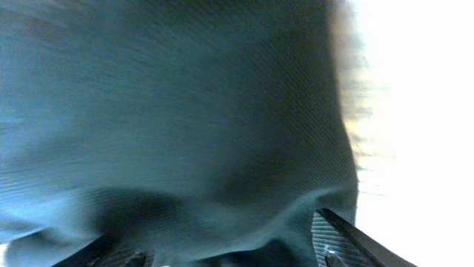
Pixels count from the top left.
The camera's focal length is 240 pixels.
What's the spacing between the jaw tips and the dark cloth located at 185,111 in millimetres? No need to be exact. -> Around 47 millimeters
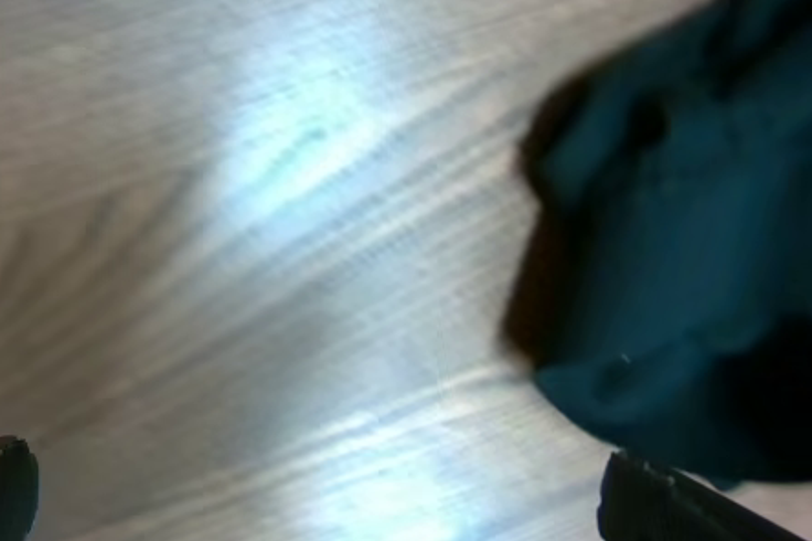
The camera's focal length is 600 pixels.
What's the spacing between the jaw tips and the black garment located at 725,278 in millimetres? No need to be exact. -> Around 244 millimeters
